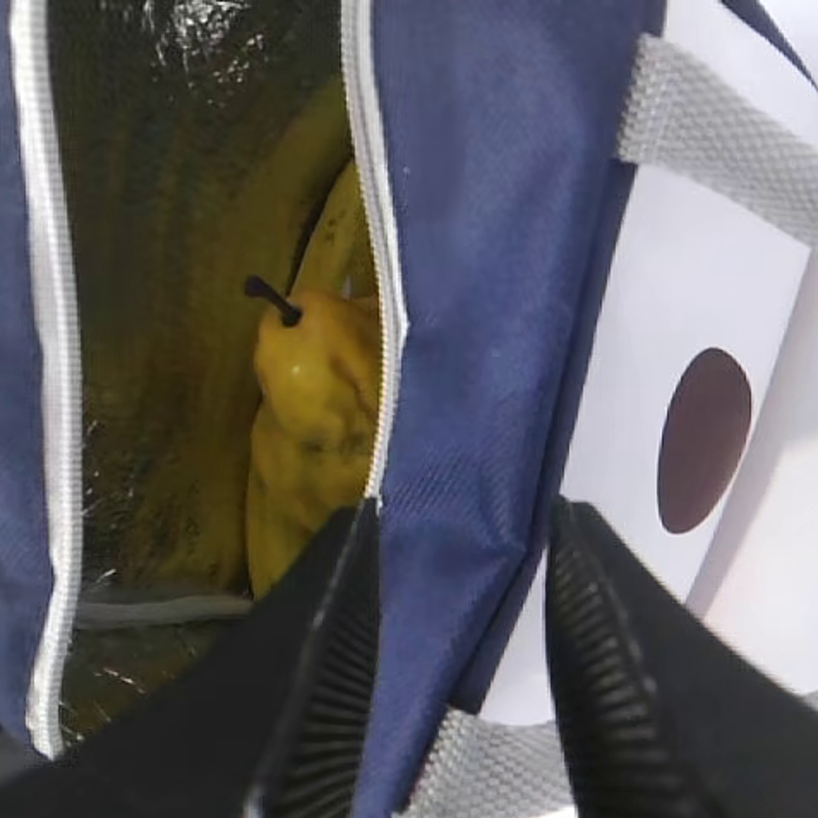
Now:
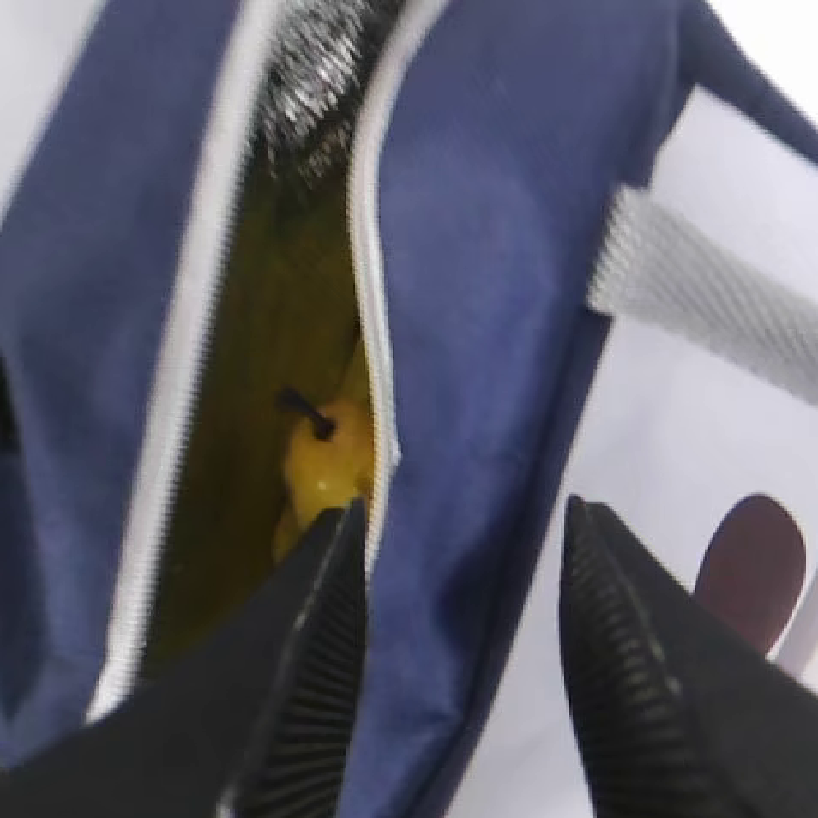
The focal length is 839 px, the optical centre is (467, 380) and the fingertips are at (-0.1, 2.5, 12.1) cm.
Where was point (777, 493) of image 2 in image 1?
[728, 344]
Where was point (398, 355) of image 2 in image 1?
[403, 225]
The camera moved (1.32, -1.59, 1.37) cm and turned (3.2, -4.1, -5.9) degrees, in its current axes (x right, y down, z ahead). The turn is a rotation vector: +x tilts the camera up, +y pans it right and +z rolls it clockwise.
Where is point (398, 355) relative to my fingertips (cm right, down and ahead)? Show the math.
Same point in image 1: (403, 225)
Lens distortion: small
Without the rotation = (403, 225) rotated by (-3.2, 4.1, 5.9) degrees = (477, 271)
Parallax in y = 271 - 355 = -84 px
Pixels from centre = 271 - 380 = -109 px
Depth = (focal length * move down - pixels from centre * move ahead) / parallax = (839 * (-1.59) - (-109) * 1.37) / (-84) = (-1334.01 - (-149.33)) / (-84) = -1184.68 / (-84) = 14.1 cm
Right of the camera = (x - centre x) * depth / focal length = (398 - 467) * 14.1 / 839 = -1.2 cm
Down from the camera = (y - centre y) * depth / focal length = (355 - 380) * 14.1 / 839 = -0.4 cm
From the fingertips = (right, down, depth) - fingertips = (-1.2, -0.4, 14.1) - (-0.1, 2.5, 12.1) = (-1.1, -2.9, 2.0) cm
Between the fingers? no
